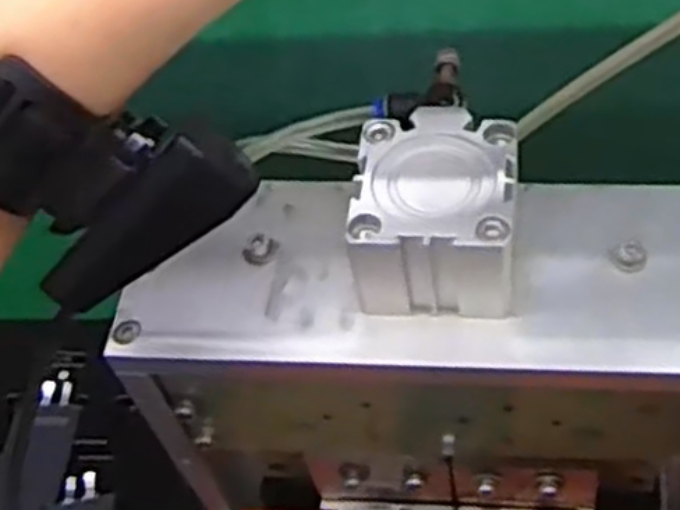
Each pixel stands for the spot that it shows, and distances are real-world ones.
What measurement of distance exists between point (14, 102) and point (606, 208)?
0.652 feet

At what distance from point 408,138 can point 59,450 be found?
369mm

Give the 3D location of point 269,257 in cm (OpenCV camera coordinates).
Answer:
(-2.5, 0.1, 36.5)

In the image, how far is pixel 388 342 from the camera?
0.336m

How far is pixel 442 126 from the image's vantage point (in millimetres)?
335

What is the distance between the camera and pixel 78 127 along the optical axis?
0.920 feet

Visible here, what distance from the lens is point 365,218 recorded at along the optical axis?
31.6cm

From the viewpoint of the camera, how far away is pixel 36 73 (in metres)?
0.268

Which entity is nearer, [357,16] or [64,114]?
[64,114]

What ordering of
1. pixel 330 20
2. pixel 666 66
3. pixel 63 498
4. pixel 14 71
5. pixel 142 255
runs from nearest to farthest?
1. pixel 14 71
2. pixel 142 255
3. pixel 63 498
4. pixel 666 66
5. pixel 330 20

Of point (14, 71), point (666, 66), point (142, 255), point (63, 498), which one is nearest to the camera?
point (14, 71)

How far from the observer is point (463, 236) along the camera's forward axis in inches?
12.04

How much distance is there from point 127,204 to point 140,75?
0.138 feet

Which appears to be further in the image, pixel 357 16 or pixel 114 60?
pixel 357 16

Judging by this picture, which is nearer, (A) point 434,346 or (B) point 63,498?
(A) point 434,346

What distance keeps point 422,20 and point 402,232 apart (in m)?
0.589

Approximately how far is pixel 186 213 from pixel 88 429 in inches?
13.56

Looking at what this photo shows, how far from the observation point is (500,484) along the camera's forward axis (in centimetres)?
40.5

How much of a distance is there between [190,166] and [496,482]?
194 millimetres

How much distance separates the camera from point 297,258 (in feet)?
1.191

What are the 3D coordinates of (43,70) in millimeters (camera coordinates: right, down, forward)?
(-76, -47, 268)

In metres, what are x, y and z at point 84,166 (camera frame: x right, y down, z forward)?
(-0.071, -0.025, 0.290)

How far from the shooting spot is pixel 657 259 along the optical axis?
0.338 metres
